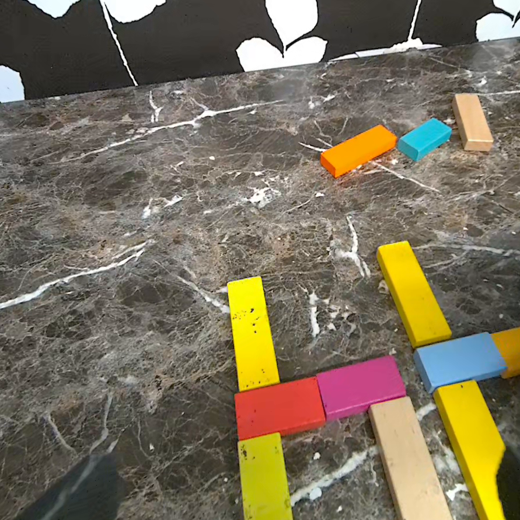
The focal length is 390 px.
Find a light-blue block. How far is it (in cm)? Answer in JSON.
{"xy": [461, 360], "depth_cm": 29.3}
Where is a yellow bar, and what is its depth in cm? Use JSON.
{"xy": [267, 513], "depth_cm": 23.5}
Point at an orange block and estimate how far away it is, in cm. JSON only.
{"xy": [376, 141], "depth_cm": 45.1}
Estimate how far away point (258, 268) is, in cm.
36.2
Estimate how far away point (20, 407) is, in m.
0.288
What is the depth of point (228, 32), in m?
0.568
